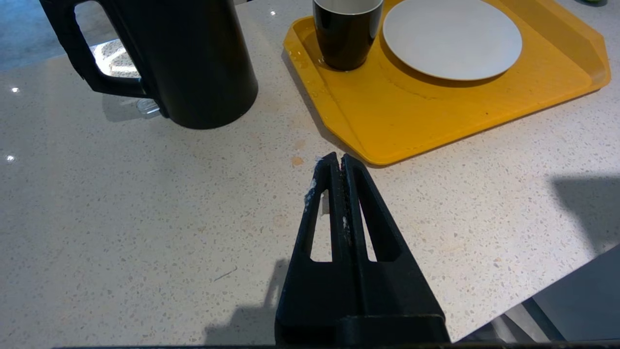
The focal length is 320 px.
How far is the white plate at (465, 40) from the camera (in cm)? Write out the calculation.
Physical span ≈ 19.7 cm
Endpoints: (385, 40), (521, 40)
Span in the image = 521 − 385 = 136 px
Depth = focal length × physical span / span in the image = 320 × 19.7 / 136 = 46.4 cm
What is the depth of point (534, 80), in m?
0.44
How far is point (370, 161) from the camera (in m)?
0.37
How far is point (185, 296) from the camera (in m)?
0.31
